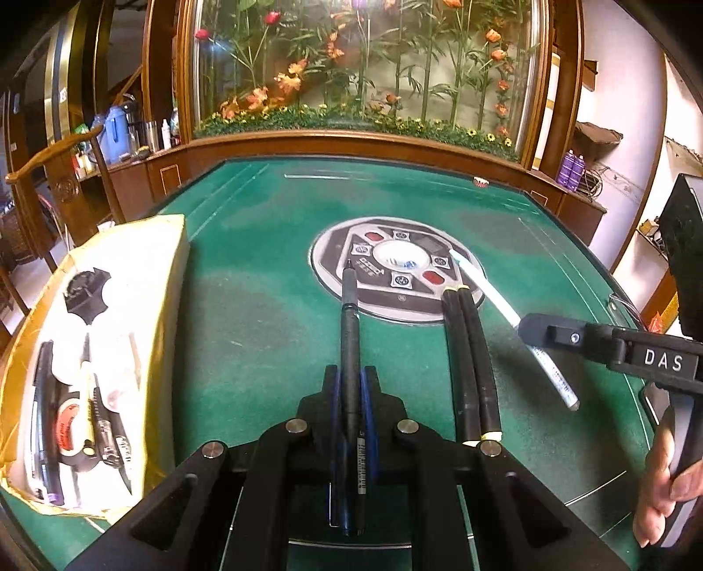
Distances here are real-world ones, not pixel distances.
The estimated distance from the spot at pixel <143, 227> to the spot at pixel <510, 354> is 15.4 inches.
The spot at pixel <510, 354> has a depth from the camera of 7.7 inches.
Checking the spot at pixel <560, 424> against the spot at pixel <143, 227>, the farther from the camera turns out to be the spot at pixel <143, 227>.
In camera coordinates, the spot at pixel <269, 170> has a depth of 20.2 inches.
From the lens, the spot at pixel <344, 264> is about 10.6 inches away.
